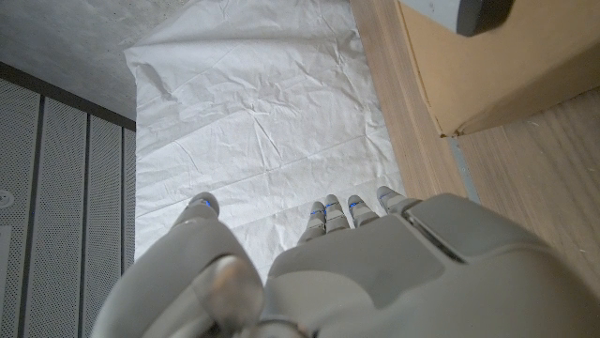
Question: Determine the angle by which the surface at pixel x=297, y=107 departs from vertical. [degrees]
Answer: 1 degree

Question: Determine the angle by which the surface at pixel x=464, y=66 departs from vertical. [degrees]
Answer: 88 degrees

